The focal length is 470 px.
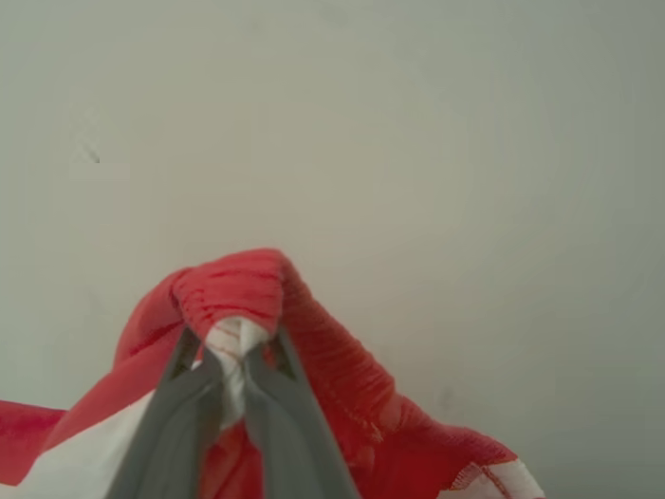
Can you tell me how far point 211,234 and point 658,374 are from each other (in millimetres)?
282

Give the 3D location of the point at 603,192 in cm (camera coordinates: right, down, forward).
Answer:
(13.0, -2.7, 24.8)

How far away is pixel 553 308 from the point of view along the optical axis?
0.933 ft

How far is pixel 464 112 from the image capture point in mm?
238

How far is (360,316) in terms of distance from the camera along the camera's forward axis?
30.5 centimetres

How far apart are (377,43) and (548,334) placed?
193mm

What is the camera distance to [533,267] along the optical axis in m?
0.27

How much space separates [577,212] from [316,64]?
0.491ft

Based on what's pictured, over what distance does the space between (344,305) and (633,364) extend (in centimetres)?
17.1

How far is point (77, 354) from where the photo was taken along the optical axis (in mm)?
383

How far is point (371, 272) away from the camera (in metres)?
0.29

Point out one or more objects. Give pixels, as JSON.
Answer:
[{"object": "garment", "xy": [383, 415]}]

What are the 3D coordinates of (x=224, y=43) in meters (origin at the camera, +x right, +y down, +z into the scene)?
(-0.055, -0.106, 0.235)

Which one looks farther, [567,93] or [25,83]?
[25,83]

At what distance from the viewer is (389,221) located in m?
0.27

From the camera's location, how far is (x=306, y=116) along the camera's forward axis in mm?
248

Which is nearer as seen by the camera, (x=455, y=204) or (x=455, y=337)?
(x=455, y=204)

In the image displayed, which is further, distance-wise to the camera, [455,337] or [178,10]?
[455,337]
